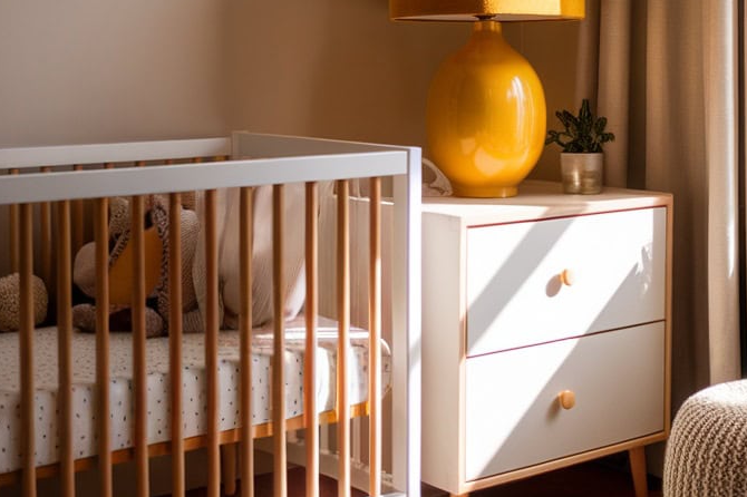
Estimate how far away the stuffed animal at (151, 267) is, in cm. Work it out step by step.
Edge pixels: (150, 196), (150, 337)
Physical size ≈ 25.6 cm
Size in pixels = 337 − 196 = 141 px
Focal length ≈ 1260 px
Depth = focal length × physical size ÷ size in pixels = 1260 × 25.6 ÷ 141 = 228.8 cm
